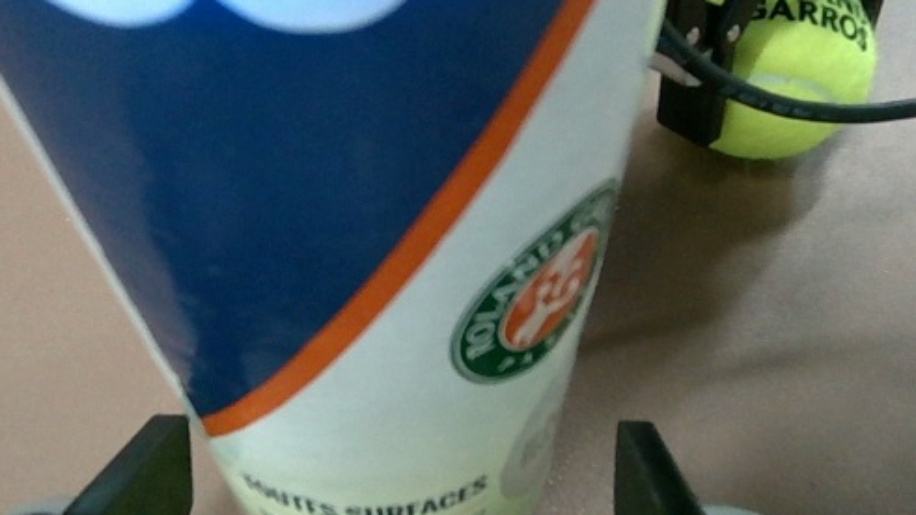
Input: Side of the yellow-green tennis ball near column 806, row 47 with respect to the end effector: left or right?
Output: right
Input: How much does the wrist need to advance for the fingertips to be even with the yellow-green tennis ball near column 806, row 47? Give it in centimetres. Round it. Digits only.
Output: 6
